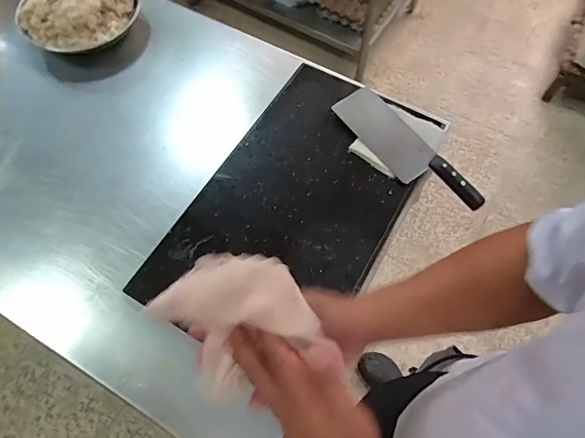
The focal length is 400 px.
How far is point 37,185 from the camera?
2.437 feet

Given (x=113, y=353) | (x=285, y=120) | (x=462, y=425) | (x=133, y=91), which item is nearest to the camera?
(x=462, y=425)

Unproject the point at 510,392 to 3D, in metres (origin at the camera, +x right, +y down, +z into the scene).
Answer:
(0.156, 0.124, 0.283)

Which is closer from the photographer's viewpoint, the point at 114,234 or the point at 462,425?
the point at 462,425

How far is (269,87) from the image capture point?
33.09 inches

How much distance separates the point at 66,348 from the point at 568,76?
2.155 m

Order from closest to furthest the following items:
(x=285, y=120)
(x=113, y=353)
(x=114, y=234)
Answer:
(x=113, y=353) → (x=114, y=234) → (x=285, y=120)

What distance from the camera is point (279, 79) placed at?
847 mm

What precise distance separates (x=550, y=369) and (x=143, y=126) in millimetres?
782

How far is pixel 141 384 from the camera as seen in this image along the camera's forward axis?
585 millimetres

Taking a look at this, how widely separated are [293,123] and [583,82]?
5.679ft

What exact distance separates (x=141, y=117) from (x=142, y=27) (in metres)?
0.244

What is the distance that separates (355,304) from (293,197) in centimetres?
33.3

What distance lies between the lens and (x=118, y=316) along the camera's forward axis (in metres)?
0.630

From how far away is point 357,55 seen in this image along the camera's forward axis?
1894mm

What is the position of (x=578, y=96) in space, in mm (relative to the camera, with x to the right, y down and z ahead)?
(1349, -580, 1859)

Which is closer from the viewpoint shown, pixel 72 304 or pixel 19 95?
pixel 72 304

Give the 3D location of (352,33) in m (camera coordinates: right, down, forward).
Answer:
(0.271, -0.830, 1.793)

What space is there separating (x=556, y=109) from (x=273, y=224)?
1.912 metres

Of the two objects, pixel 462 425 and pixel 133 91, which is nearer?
pixel 462 425

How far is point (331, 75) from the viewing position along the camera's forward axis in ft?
2.702

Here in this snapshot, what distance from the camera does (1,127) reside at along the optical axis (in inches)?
30.61

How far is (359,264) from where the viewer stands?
63.1 centimetres
